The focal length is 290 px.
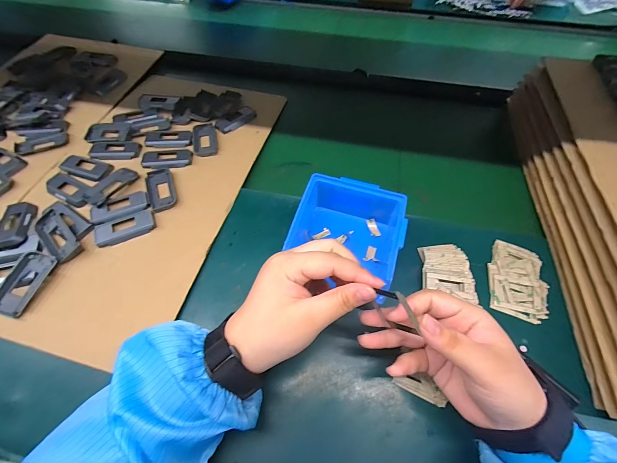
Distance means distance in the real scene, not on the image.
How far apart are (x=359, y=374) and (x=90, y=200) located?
1.355ft

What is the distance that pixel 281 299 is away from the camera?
0.734 feet

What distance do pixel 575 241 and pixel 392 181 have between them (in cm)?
23.9

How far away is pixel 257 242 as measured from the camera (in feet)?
1.282

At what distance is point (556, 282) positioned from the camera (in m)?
0.359

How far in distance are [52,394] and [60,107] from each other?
0.463m

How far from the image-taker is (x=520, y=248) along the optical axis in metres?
0.378

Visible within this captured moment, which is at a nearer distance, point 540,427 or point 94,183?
point 540,427

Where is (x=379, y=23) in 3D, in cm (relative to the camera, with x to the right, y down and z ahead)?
(18.2, -53.3, 74.1)

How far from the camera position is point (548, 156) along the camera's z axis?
418mm

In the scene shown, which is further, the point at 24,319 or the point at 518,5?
the point at 518,5

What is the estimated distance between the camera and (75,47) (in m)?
0.605

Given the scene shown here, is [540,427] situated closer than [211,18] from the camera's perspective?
Yes

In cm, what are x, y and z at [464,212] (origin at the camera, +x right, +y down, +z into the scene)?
(22.7, -2.8, 42.1)

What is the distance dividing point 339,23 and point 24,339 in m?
0.873

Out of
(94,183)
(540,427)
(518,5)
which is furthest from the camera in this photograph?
(518,5)

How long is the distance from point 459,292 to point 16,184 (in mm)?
619

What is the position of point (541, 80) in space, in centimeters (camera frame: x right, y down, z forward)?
(37.9, -24.6, 47.0)

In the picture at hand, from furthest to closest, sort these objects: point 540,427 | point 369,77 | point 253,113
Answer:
point 369,77, point 253,113, point 540,427

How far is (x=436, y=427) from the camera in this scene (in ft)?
0.937

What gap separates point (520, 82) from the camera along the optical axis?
1.682 feet

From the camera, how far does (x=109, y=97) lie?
1.738 feet

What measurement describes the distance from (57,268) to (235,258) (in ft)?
0.692
